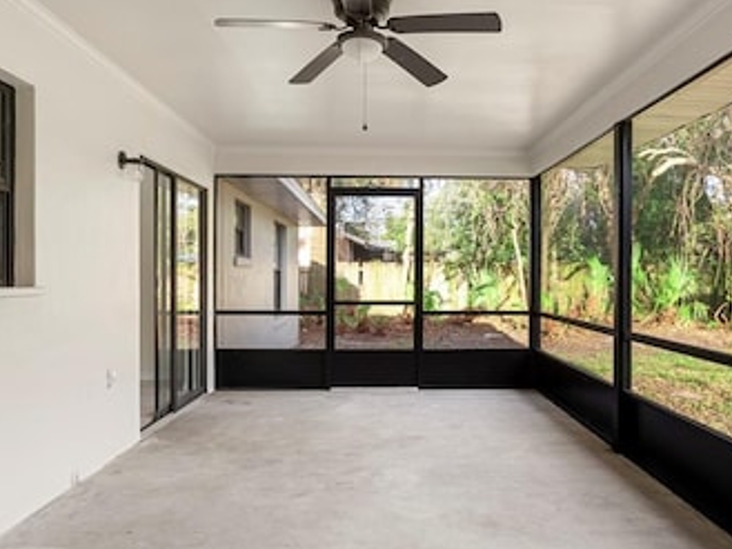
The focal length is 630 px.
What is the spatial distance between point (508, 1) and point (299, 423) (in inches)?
149

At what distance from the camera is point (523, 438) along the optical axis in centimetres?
485

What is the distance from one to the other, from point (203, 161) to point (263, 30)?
3.24 metres

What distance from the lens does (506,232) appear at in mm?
7236

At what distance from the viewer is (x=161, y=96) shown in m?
5.17

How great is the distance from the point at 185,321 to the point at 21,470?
9.70 feet

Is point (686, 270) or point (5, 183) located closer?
point (5, 183)

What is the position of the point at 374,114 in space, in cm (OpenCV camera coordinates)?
(10, -140, 556)

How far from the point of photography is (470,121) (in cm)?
570

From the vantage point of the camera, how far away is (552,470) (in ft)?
13.2

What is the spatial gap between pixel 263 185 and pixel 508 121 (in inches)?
122

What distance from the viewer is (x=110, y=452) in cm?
444

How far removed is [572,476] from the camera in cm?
388

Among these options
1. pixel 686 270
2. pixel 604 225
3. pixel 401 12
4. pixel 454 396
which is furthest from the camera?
pixel 454 396

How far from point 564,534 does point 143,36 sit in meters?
3.63

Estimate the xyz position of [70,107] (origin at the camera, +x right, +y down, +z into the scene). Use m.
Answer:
(-1.73, -0.98, 3.94)

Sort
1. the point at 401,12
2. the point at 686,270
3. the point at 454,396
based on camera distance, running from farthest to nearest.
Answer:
the point at 454,396 → the point at 686,270 → the point at 401,12

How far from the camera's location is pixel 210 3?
11.0ft

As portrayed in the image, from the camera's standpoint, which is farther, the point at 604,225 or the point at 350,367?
the point at 350,367

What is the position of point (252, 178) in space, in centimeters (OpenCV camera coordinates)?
(-124, -107, 728)

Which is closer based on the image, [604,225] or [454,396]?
[604,225]

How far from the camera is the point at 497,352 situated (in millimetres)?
7162

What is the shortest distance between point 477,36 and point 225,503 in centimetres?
305
